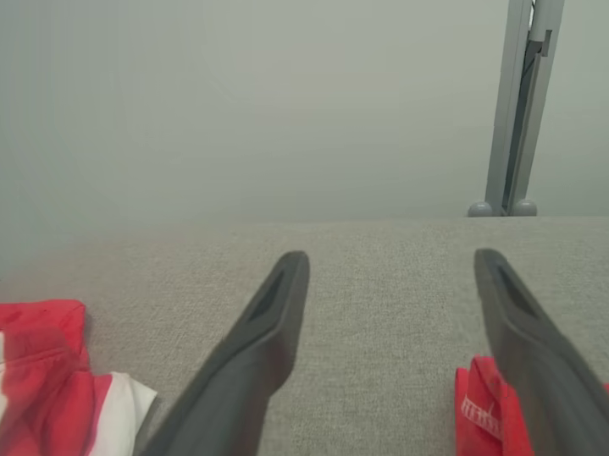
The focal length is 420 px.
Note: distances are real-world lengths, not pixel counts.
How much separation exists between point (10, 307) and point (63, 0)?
18.40 inches

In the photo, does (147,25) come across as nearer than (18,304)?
No

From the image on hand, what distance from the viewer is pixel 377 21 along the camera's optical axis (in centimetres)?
54.8

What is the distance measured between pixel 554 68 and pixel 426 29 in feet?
0.638

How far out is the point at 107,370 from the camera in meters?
0.265

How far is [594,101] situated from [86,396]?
2.201ft

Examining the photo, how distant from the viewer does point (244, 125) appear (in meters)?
0.661

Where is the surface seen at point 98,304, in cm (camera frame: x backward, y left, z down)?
(-33.0, 14.3, 5.5)

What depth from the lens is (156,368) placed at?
0.259 m

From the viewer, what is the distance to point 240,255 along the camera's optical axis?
1.197 feet

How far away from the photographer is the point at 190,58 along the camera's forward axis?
2.052 feet

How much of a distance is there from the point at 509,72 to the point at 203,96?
0.442m

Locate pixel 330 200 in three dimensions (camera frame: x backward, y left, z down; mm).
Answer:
(-699, -45, -44)

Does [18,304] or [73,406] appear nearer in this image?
[73,406]

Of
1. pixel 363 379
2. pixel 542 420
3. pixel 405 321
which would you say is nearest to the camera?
pixel 542 420

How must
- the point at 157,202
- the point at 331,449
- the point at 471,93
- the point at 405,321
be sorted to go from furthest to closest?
the point at 157,202, the point at 471,93, the point at 405,321, the point at 331,449

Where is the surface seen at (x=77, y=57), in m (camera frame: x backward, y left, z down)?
(-0.655, 0.311, -0.238)

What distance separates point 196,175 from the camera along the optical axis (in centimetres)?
72.0

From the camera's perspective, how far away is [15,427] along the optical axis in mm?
187

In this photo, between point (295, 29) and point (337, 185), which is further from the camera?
point (337, 185)

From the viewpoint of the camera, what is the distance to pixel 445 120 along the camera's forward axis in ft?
1.948

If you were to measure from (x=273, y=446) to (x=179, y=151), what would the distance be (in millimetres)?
576

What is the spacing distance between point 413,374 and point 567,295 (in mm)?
128
